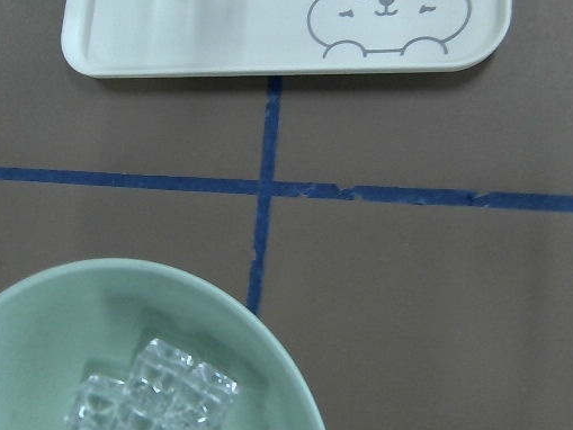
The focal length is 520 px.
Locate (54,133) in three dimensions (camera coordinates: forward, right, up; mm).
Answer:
(393, -176, 62)

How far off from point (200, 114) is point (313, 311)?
157 mm

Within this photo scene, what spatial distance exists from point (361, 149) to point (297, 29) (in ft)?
0.311

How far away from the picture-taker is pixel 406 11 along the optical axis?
33.5cm

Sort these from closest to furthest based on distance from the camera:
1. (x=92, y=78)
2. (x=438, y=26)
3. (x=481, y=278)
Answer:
(x=481, y=278), (x=438, y=26), (x=92, y=78)

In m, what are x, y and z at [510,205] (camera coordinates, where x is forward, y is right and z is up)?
(0.309, 0.133, 0.006)

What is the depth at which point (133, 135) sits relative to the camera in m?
0.376

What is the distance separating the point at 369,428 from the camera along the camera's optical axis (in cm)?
31.4

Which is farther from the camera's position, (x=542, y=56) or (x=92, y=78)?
(x=92, y=78)

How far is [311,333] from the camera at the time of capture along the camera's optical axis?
329 millimetres

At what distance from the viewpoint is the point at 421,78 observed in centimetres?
33.0

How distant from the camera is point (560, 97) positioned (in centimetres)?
30.9

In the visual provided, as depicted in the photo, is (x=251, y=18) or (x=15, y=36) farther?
(x=15, y=36)

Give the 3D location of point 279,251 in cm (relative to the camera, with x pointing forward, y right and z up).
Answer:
(34.0, -0.4, -2.4)

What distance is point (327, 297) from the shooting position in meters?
0.329

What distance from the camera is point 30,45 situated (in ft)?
1.338

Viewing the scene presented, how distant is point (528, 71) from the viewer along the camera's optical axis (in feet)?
1.035

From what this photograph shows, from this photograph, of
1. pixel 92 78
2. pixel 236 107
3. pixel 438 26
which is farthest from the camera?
pixel 92 78

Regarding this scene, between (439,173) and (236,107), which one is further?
(236,107)

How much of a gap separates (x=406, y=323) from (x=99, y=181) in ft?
0.774

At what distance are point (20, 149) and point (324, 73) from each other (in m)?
0.240

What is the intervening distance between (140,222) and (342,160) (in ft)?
0.487

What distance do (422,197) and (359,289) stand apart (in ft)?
0.227
